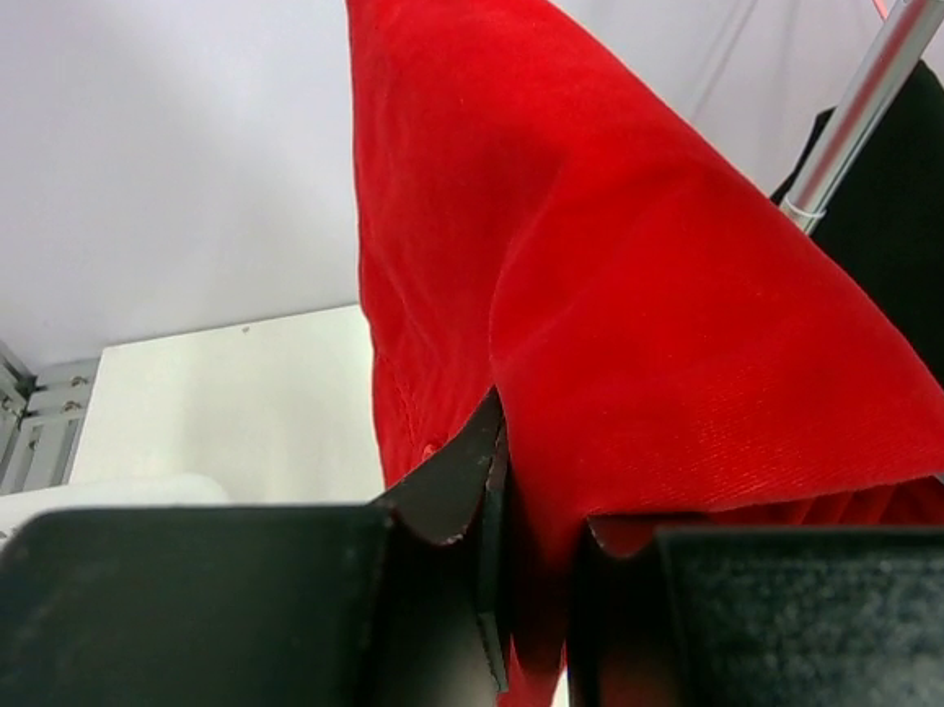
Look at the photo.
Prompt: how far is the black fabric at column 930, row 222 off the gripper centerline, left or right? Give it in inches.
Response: 9.6 in to the right

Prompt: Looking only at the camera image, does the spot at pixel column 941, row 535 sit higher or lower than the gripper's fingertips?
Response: lower

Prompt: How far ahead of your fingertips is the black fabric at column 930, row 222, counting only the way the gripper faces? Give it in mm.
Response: 218 mm

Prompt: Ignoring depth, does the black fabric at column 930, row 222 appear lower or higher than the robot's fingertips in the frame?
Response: higher

